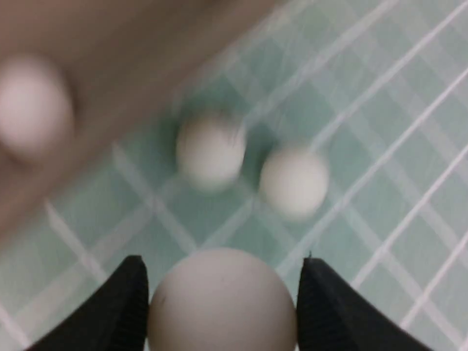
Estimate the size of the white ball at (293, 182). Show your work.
Real span ≈ 4.3 cm
Edge pixels: (263, 165), (323, 199)
Span in pixels = sqrt((323 - 263)^2 + (199 - 165)^2) = 69 px
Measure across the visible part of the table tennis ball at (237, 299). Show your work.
Real span ≈ 3.7 cm
Edge pixels: (152, 299), (291, 299)
Span in pixels = 291 - 152 = 139 px
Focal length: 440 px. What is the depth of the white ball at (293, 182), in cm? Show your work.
Depth = focal length * real span / span in pixels = 440 * 4.3 / 69 = 27.4 cm
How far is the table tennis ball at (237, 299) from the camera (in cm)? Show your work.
Depth = focal length * real span / span in pixels = 440 * 3.7 / 139 = 11.7 cm
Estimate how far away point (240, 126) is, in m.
0.262
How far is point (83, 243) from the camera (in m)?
0.223
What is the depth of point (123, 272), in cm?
10.5
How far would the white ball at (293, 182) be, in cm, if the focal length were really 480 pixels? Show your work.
Depth = focal length * real span / span in pixels = 480 * 4.3 / 69 = 29.9 cm
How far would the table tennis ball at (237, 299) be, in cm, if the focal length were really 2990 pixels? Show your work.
Depth = focal length * real span / span in pixels = 2990 * 3.7 / 139 = 79.6 cm
